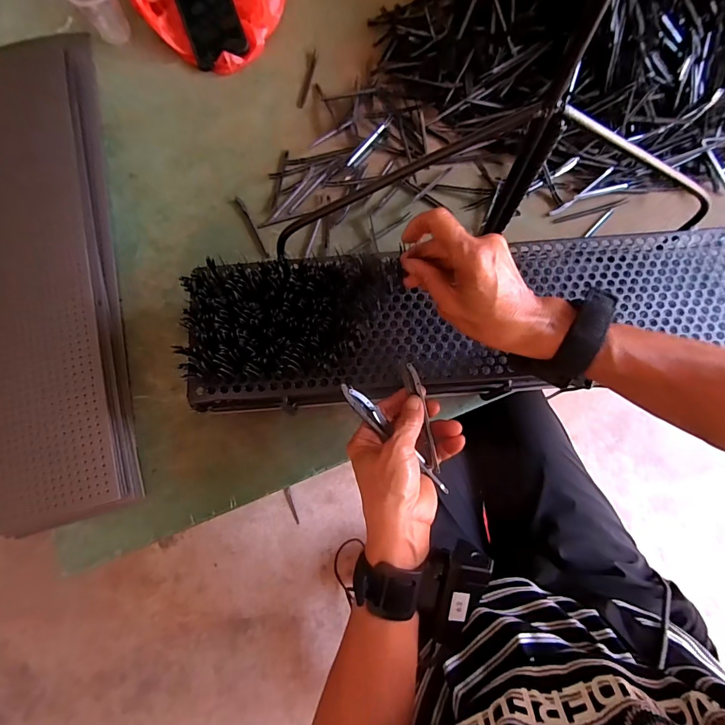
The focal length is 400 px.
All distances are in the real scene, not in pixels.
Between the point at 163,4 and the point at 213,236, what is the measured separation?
38.0 centimetres

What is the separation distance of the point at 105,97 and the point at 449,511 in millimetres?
739

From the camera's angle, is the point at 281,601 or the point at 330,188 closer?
the point at 330,188

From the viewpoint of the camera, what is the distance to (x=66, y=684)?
0.886 m

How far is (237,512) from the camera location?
0.975m

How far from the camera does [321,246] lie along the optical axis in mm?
502

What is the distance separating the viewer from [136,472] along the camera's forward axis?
0.433 meters

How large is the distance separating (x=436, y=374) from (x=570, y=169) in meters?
0.347

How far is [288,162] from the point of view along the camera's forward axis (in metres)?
0.536

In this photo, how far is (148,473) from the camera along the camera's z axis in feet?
1.437

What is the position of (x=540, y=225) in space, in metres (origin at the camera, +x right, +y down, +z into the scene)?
(0.226, -0.173, 0.502)

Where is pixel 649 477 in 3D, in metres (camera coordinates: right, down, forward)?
(0.686, 0.275, 0.951)

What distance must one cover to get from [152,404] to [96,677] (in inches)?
34.49

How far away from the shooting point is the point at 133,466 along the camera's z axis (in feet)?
1.419

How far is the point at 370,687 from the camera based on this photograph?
266mm

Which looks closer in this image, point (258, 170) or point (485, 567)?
point (485, 567)

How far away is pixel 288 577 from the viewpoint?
93.5 cm

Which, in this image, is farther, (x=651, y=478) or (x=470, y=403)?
(x=651, y=478)

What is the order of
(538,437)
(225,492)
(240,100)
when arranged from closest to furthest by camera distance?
(225,492) → (538,437) → (240,100)

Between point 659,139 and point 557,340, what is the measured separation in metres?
0.405

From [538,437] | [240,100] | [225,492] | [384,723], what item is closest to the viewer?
[384,723]

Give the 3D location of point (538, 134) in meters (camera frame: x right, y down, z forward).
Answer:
(0.125, -0.161, 0.282)

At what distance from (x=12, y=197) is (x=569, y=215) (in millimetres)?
684
